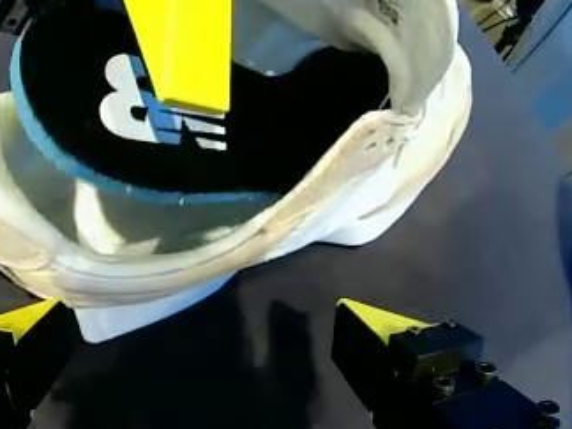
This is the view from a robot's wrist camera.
Checking: how far is the spot at (x=486, y=304) from my camera right now? Answer: approx. 9.0 inches
Compare the spot at (x=156, y=376) with the spot at (x=357, y=34): which one is closer to the camera? Answer: the spot at (x=357, y=34)
Tell me the distance from the camera to the spot at (x=472, y=9). Answer: approx. 68.9 inches
Looking at this photo, what's the depth of the spot at (x=39, y=311)? Answer: approx. 3.3 inches
dist the spot at (x=348, y=48) to the spot at (x=357, y=34)? Answer: approx. 0.5 inches
the spot at (x=500, y=339) further than 22 inches from cam
Yes or no? Answer: no
camera to the spot at (x=348, y=48) distance pls Answer: approx. 5.6 inches
